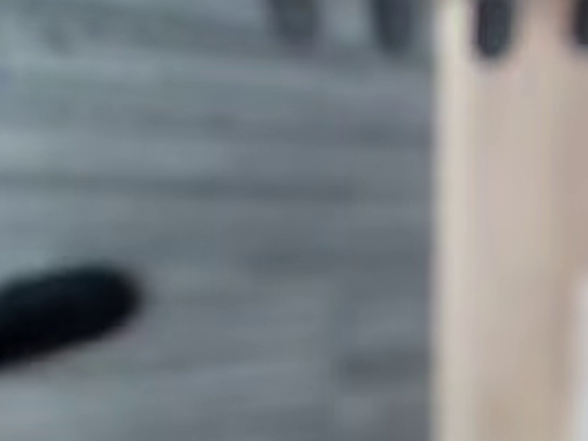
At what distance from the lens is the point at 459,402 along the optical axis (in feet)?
1.962

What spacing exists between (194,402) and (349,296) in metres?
0.154

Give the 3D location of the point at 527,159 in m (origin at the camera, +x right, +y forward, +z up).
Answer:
(0.208, 0.599, 0.056)

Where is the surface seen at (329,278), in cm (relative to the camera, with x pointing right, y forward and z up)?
(3.2, 62.9, -5.3)

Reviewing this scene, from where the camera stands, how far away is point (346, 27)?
60.8 cm

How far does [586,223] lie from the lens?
59.9 centimetres

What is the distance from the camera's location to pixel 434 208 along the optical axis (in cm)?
63.4

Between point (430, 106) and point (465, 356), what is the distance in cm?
23.1

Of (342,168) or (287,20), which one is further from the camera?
(342,168)

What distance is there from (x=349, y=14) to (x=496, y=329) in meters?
0.303

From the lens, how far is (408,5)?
0.152 m

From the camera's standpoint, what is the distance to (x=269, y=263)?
0.618m

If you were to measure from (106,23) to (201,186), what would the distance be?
136 mm

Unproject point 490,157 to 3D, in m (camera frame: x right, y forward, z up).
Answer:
(0.173, 0.600, 0.057)

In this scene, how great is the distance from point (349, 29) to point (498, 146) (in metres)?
0.163

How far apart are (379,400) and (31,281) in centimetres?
29.3

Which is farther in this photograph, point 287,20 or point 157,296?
point 157,296

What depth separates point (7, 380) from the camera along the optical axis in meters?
0.578

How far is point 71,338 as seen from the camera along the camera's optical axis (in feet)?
1.912

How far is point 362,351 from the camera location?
2.054ft
